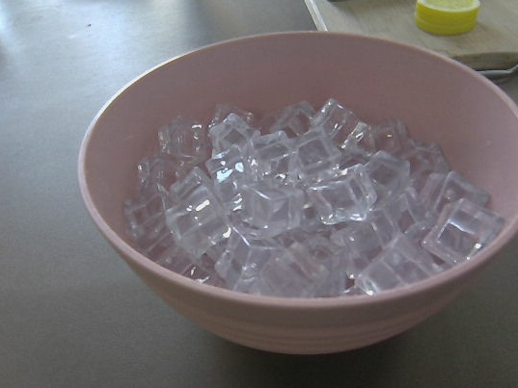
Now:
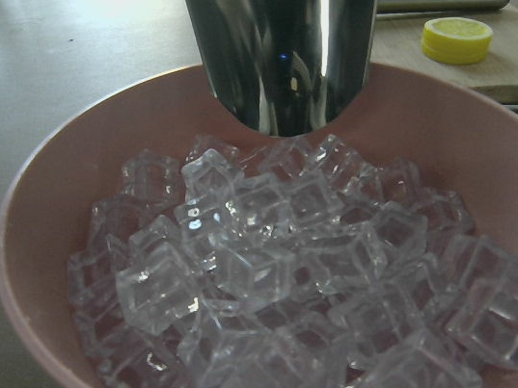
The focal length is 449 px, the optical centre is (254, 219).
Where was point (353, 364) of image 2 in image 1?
[351, 276]
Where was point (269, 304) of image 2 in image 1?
[284, 231]
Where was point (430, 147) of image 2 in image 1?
[414, 107]
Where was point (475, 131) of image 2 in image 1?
[449, 91]
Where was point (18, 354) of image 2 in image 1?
[80, 290]
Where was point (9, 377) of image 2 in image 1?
[74, 307]
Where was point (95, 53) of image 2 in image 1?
[113, 37]
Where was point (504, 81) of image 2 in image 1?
[490, 49]
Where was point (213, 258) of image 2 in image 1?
[238, 200]
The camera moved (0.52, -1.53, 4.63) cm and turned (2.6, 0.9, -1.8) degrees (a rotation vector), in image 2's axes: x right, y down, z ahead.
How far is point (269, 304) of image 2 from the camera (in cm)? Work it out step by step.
Match in image 1: (284, 231)
Lens distortion: small
Without the rotation = (284, 231) rotated by (-2.6, -0.9, 1.8) degrees = (276, 252)
Disparity in y = 252 - 304 = -52 px
Pixels from centre = 252 - 219 = 33 px
Depth = (focal length * move down - pixels from centre * move ahead) / disparity = (449 * (-1.53) - 33 * 4.63) / (-52) = (-686.97 - 152.79) / (-52) = -839.76 / (-52) = 16.1 cm
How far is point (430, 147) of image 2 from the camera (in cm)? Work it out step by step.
Match in image 1: (414, 107)
Lens distortion: small
Without the rotation = (414, 107) rotated by (-2.6, -0.9, 1.8) degrees = (408, 134)
Disparity in x = 408 - 430 = -22 px
Pixels from centre = 408 - 254 = 154 px
Depth = (focal length * move right - pixels from centre * move ahead) / disparity = (449 * 0.52 - 154 * 4.63) / (-22) = (233.48 - 713.02) / (-22) = -479.54 / (-22) = 21.8 cm
